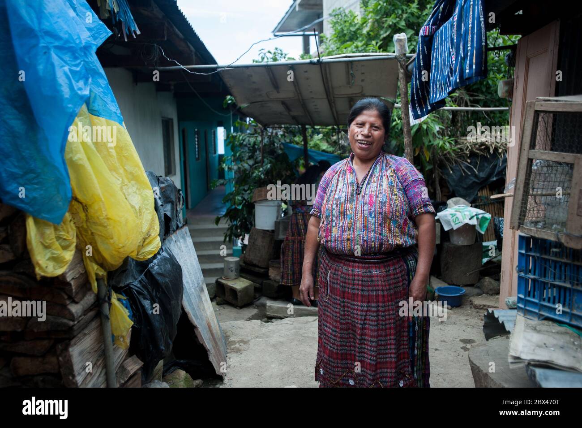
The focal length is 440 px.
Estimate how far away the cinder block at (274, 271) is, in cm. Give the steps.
Opposite edges: (278, 259), (278, 283)
True size ≈ 36.4 cm
Size in the image = 283 - 259 = 24 px
Depth = focal length · true size / size in the image = 440 · 36.4 / 24 = 667.3 cm
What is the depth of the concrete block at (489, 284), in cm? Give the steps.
Opposite edges: (476, 285), (500, 285)
True size ≈ 34.6 cm
Size in the image = 500 - 476 = 24 px
Depth = focal length · true size / size in the image = 440 · 34.6 / 24 = 634.3 cm
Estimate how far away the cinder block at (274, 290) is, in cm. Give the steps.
Opposite edges: (261, 289), (284, 289)
True size ≈ 34.2 cm
Size in the image = 284 - 261 = 23 px
Depth = focal length · true size / size in the image = 440 · 34.2 / 23 = 654.3 cm
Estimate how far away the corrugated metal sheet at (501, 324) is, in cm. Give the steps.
Opposite edges: (483, 324), (514, 324)
True size ≈ 19.9 cm
Size in the image = 514 - 483 = 31 px
Depth = focal length · true size / size in the image = 440 · 19.9 / 31 = 282.5 cm
